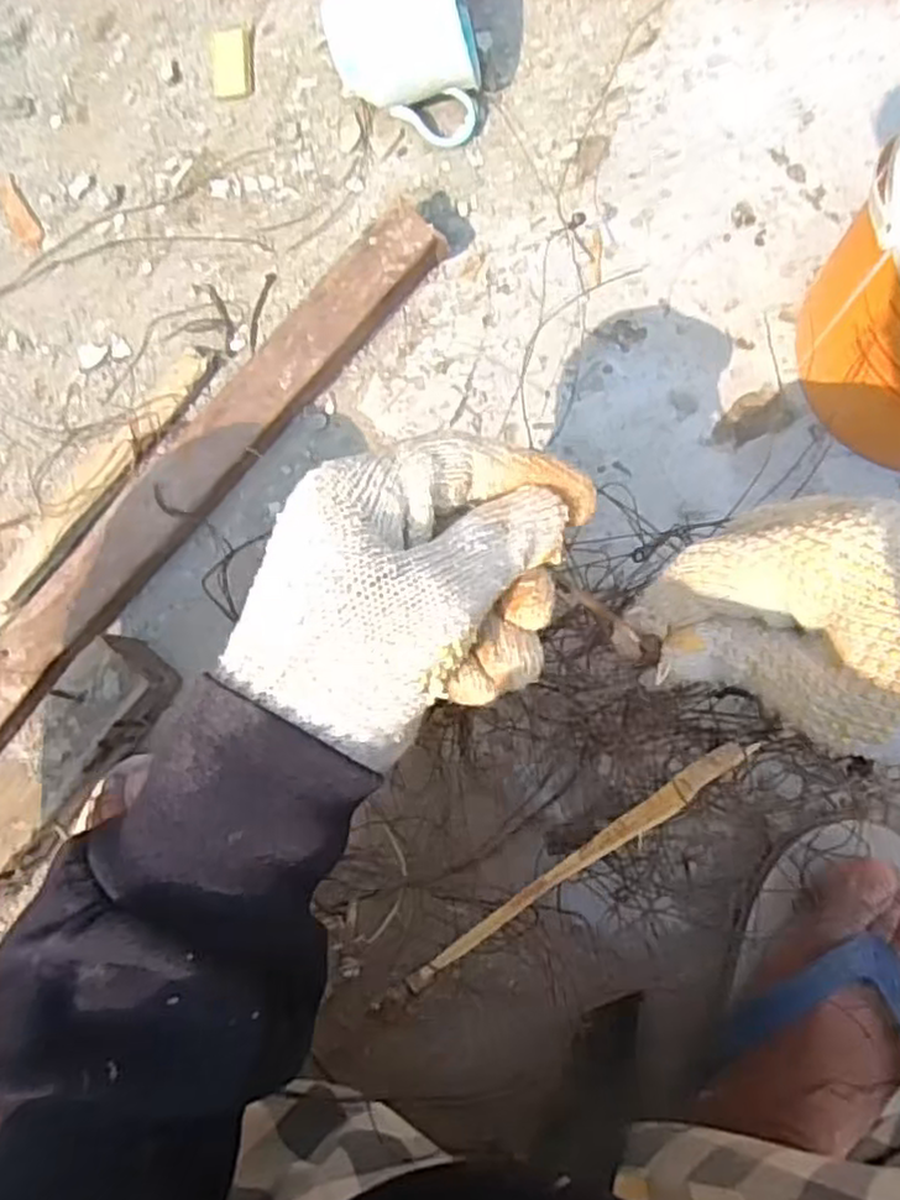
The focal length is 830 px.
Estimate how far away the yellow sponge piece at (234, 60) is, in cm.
52.0
